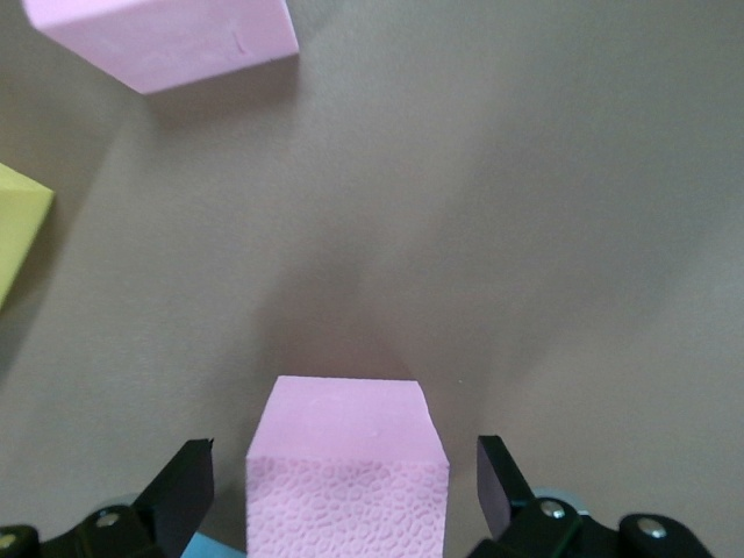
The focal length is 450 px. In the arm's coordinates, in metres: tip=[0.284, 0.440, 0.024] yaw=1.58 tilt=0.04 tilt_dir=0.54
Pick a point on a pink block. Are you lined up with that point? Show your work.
Pink block: at (347, 465)
Where the gripper would land: (345, 444)
Gap right in the image ≈ 0.002 m
Gap up in the image ≈ 0.013 m, after correcting for the viewing angle (in raw pixels, the point is below the landing spot)
Image right, in the arm's axes = (cos(yaw), sin(yaw)) = (cos(1.58), sin(1.58)) = (-0.009, 1.000)
Image up, in the arm's axes = (-sin(yaw), cos(yaw)) = (-1.000, -0.009)
Move = gap right * image right + gap up * image up = 0.002 * (-0.009, 1.000) + 0.013 * (-1.000, -0.009) = (-0.013, 0.002) m
Target = tip + move = (0.284, 0.440) + (-0.013, 0.002) = (0.271, 0.442) m
Distance to move = sqrt((-0.013)^2 + 0.002^2) = 0.013 m
Lined up (within 0.02 m)? 0.013 < 0.02, so yes
